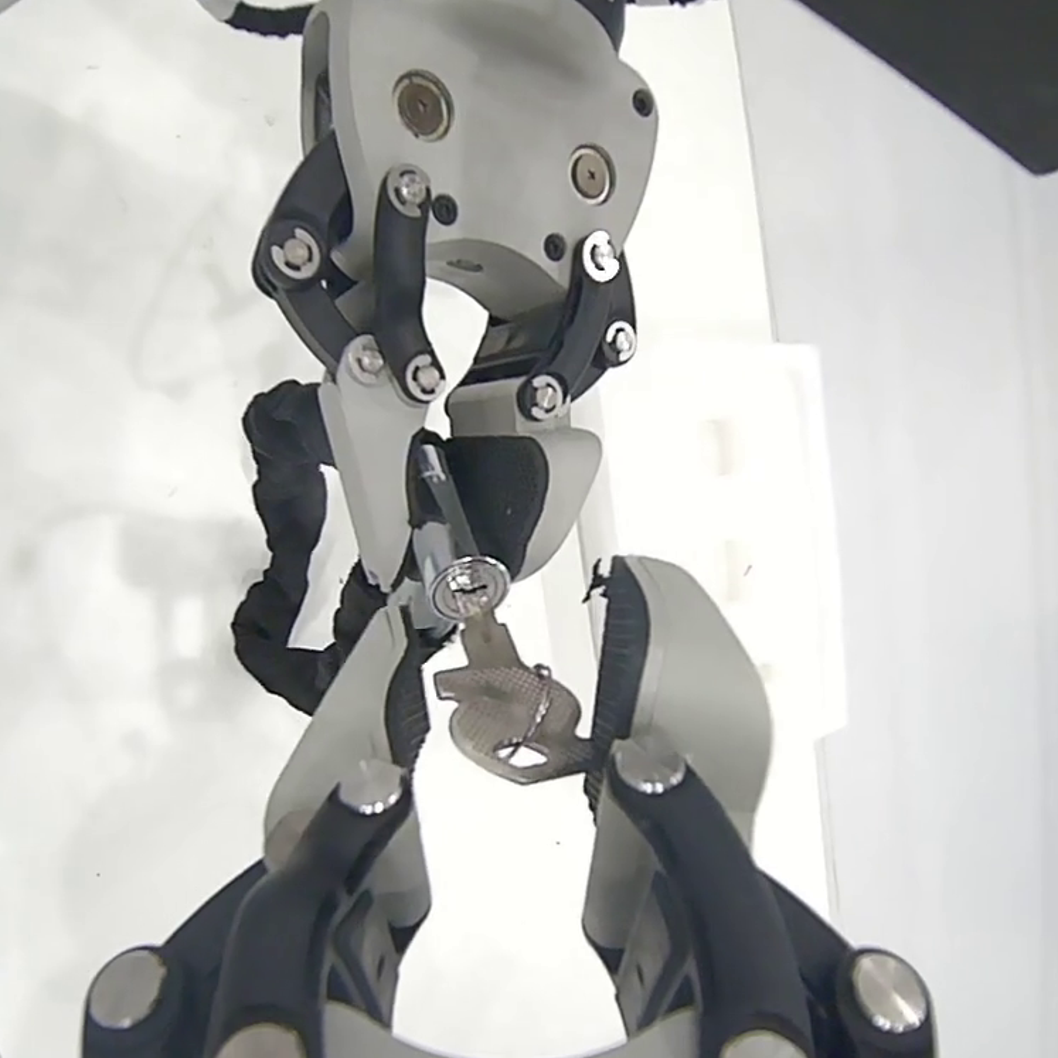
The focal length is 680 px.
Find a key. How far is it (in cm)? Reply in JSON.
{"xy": [513, 720], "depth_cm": 12.4}
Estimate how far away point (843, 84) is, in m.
1.351
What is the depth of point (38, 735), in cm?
33.6
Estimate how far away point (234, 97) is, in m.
0.352
